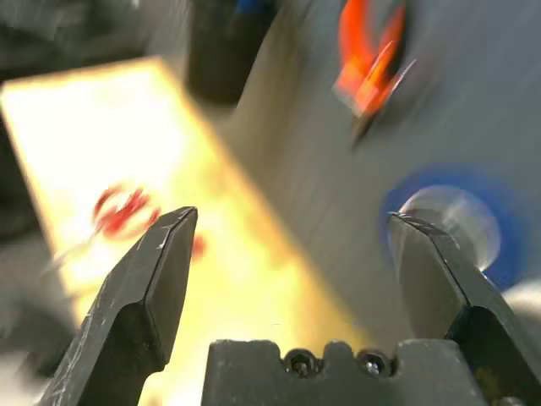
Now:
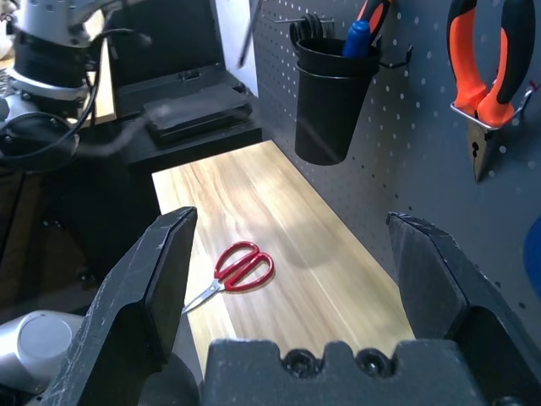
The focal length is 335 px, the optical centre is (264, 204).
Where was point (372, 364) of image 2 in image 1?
on the gripper
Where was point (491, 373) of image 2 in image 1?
on the gripper
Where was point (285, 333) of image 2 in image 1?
hidden
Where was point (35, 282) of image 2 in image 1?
out of view
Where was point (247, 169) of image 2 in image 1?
[129, 95]
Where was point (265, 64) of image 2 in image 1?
out of view
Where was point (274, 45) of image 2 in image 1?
out of view
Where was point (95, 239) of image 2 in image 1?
out of view
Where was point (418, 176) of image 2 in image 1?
[303, 134]
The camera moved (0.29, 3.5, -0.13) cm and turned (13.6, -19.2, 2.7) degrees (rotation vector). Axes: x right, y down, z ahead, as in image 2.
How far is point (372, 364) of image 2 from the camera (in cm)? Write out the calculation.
Same point in image 1: it moves with the camera, so can't triangulate
Estimated depth ~ 6.2 cm
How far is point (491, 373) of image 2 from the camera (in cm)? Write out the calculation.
Same point in image 1: it moves with the camera, so can't triangulate
Estimated depth ~ 7.4 cm
